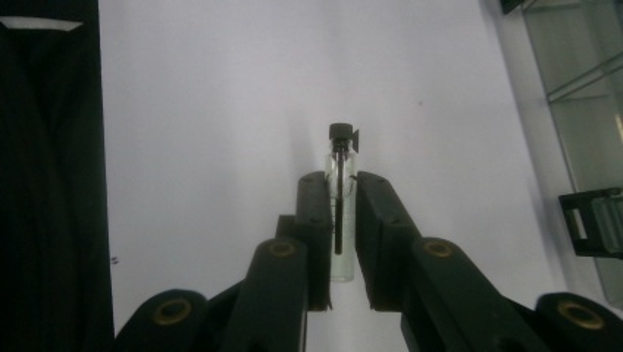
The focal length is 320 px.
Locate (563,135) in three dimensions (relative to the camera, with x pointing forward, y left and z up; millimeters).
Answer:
(147, -117, 19)

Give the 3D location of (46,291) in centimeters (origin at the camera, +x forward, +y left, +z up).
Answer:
(15.8, 13.2, -5.8)

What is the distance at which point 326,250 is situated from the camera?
75 mm

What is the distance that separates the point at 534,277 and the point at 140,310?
156mm

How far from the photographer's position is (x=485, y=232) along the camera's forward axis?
143mm

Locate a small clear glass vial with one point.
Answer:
(341, 213)

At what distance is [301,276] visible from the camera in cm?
6.1

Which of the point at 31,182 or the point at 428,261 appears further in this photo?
the point at 31,182

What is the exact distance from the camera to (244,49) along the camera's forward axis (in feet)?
0.498

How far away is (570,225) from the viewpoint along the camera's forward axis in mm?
137

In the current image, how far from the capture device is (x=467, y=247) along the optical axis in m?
0.141

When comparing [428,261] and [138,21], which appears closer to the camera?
[428,261]

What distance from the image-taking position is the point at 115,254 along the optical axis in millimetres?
135

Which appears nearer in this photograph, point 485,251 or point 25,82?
point 485,251

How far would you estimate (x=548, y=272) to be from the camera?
14.2 cm

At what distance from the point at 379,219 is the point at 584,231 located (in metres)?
0.113

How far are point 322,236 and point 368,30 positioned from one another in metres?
0.121

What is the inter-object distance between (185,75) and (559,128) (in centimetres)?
17.6
